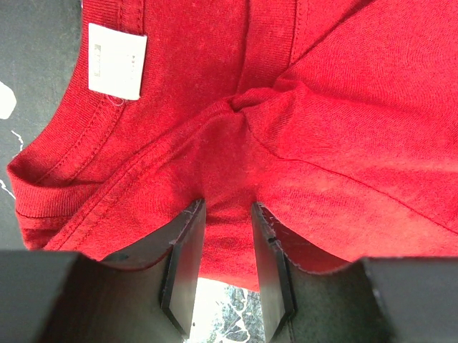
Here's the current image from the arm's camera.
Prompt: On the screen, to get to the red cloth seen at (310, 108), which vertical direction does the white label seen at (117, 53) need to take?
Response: down

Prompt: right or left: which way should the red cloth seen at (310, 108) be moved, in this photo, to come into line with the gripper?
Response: left

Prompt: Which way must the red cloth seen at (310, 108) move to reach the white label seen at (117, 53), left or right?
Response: left

